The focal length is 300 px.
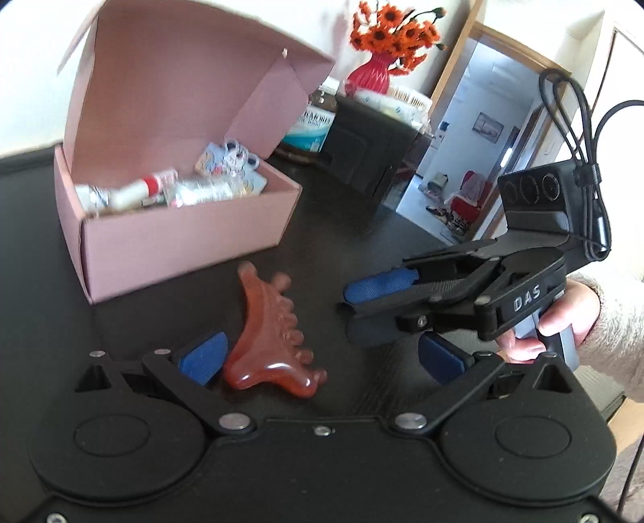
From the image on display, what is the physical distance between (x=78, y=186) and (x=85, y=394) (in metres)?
0.194

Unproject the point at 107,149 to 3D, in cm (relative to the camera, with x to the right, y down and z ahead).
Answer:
(-16.9, -8.8, 17.9)

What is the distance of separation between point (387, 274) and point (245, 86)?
0.206 meters

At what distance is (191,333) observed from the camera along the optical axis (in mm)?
158

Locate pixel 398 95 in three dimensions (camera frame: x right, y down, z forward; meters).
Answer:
(0.166, -0.364, 0.569)

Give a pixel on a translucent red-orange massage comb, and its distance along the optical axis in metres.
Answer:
(270,342), 0.161 metres

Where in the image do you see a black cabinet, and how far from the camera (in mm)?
[370, 149], 541 mm

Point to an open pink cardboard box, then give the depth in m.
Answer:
(181, 229), 0.168 m

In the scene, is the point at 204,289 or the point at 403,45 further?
the point at 403,45

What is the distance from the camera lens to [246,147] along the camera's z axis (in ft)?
0.881

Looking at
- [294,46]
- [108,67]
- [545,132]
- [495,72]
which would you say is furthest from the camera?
[495,72]

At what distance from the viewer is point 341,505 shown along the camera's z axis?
0.115ft

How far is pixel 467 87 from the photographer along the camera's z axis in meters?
3.522

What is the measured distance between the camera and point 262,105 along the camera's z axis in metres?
0.244

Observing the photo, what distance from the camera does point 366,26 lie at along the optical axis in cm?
59.3

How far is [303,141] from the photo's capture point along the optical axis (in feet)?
1.594

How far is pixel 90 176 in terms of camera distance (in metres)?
0.179

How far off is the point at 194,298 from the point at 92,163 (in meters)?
0.140

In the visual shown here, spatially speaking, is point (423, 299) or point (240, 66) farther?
point (240, 66)

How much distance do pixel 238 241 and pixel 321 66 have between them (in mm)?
155
